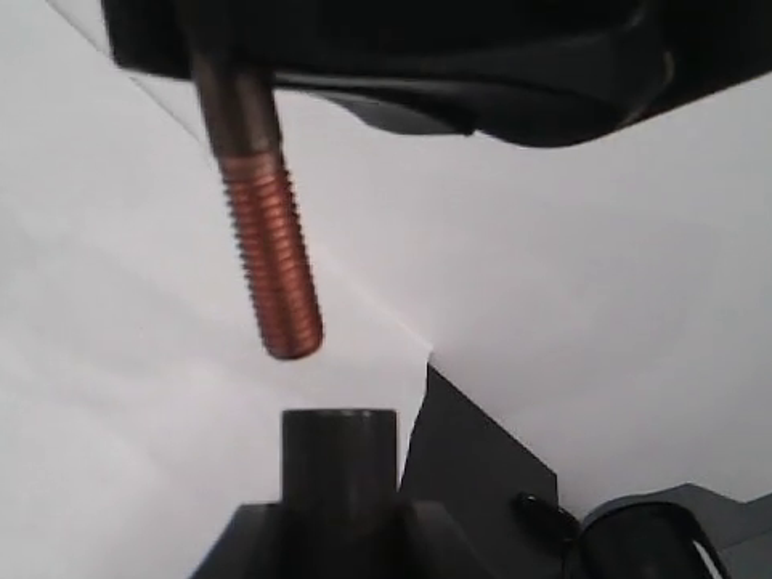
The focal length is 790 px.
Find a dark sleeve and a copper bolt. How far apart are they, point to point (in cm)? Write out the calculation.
Dark sleeve: pixel (336, 465), depth ≈ 11.3 cm
Copper bolt: pixel (272, 241), depth ≈ 11.8 cm
Gap in the image plane ≈ 3.4 cm
Depth gap = 11.8 − 11.3 = 0.5 cm
Straight-line distance = √(gap in the image plane² + depth gap²) = √(3.4² + 0.5²) = 3.4 cm
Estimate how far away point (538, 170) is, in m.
0.636
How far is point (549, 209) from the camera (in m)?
0.646
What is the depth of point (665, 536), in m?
0.439
